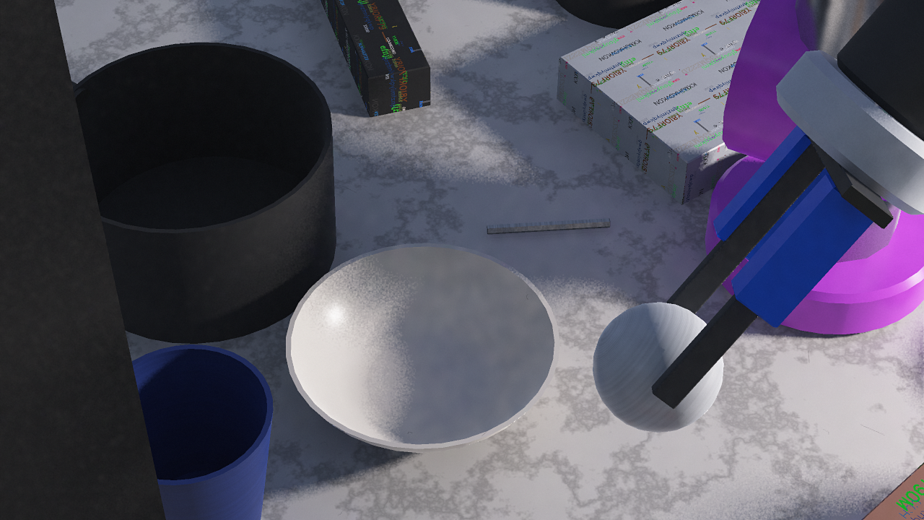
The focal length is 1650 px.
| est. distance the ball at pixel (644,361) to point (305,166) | 17 inches |
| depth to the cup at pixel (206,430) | 35 inches |
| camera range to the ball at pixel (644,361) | 26 inches |
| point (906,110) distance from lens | 25 inches |
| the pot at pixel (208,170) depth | 43 inches |
